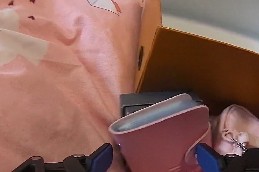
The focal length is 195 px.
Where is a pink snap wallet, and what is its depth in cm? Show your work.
Position in the image: (164, 148)
Opposite edges: (126, 163), (209, 130)
Size in pixels = √((209 - 126)² + (163 - 130)²) = 89 px
Actual size ≈ 7.2 cm
Depth = focal length · actual size / size in pixels = 195 · 7.2 / 89 = 15.8 cm
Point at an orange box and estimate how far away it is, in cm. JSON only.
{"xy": [232, 62], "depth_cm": 15.3}
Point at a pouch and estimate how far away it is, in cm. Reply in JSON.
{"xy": [239, 122], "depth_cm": 18.4}
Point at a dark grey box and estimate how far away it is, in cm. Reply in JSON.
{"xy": [133, 101], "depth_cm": 16.0}
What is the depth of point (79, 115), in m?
0.172
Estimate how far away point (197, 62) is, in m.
0.155
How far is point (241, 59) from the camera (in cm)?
14.8
